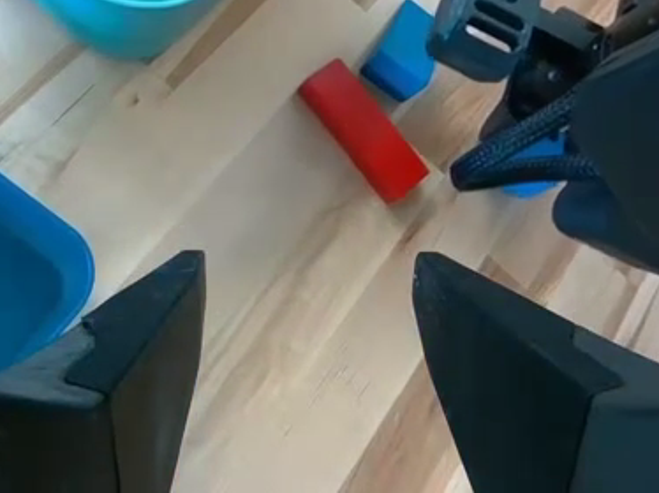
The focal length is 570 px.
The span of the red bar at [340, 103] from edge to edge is 3 cm.
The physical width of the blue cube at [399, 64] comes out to 3 cm.
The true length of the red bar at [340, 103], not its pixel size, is 7 cm.
